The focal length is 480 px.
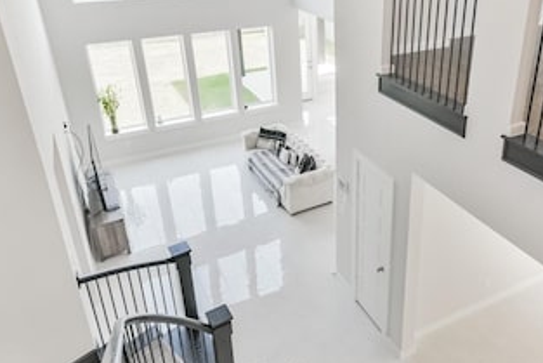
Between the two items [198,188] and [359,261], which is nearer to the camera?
[359,261]

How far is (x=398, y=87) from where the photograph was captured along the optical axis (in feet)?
12.9

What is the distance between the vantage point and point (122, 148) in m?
9.94

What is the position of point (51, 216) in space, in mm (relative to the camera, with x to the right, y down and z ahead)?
(-1657, 244, 4039)

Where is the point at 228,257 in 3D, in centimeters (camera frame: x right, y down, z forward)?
(-54, 103, 691)

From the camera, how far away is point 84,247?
19.3ft

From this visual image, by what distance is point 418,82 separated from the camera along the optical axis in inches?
152

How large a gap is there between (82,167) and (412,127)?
674cm

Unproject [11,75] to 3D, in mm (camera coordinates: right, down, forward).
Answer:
(-1748, -746, 3548)

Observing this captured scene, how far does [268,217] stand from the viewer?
772cm

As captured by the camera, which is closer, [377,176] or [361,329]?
[377,176]

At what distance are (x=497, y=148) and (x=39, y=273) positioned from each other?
11.7 feet

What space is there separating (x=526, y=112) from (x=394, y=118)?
1436 millimetres

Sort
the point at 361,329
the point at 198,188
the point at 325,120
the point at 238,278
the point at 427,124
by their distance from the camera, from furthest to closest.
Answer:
1. the point at 325,120
2. the point at 198,188
3. the point at 238,278
4. the point at 361,329
5. the point at 427,124

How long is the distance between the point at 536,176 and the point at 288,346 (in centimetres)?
353

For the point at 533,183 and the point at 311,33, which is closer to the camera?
the point at 533,183

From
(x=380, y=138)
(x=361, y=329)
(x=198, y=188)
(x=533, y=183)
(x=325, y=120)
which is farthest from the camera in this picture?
(x=325, y=120)

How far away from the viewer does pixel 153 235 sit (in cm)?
770

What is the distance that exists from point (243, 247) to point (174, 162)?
345 cm

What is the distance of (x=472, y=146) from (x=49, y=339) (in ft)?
12.2

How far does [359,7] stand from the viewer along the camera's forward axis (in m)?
4.23

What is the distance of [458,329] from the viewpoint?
546cm

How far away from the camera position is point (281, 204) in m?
7.95
